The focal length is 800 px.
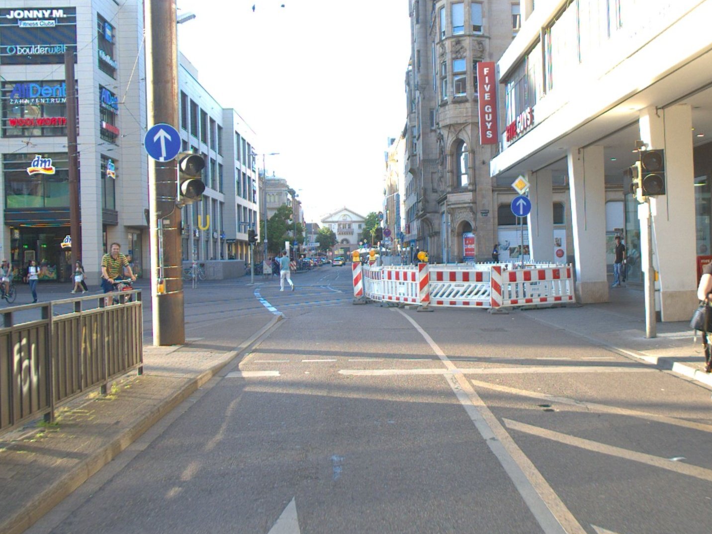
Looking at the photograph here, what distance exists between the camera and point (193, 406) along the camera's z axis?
8.24m

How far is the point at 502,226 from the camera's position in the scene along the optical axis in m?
51.5

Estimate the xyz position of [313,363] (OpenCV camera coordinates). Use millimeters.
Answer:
(-593, 1286, 11340)

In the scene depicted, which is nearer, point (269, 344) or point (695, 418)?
point (695, 418)

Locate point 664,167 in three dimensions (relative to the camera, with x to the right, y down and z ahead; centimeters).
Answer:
(517, -160, 1329)

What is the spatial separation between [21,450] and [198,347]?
287 inches

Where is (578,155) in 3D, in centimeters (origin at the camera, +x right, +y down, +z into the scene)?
(608, -289, 2174)

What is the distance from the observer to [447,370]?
34.2 ft

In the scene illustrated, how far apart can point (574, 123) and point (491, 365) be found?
30.0 feet

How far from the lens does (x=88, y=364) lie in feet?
24.8

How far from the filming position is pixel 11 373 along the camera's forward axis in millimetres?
5933

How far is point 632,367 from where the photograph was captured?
10561 millimetres

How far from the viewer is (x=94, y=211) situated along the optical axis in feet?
168

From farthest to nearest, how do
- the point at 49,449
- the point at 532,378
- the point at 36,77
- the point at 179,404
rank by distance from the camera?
1. the point at 36,77
2. the point at 532,378
3. the point at 179,404
4. the point at 49,449

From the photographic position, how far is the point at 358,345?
43.8 feet

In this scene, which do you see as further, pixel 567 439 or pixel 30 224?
pixel 30 224

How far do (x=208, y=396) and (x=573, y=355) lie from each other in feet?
18.7

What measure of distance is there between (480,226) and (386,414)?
44276mm

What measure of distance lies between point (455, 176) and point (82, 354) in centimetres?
4636

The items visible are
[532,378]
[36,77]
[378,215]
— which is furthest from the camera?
[36,77]

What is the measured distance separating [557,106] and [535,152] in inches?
94.3

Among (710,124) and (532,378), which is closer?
(532,378)

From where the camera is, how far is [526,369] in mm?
10424
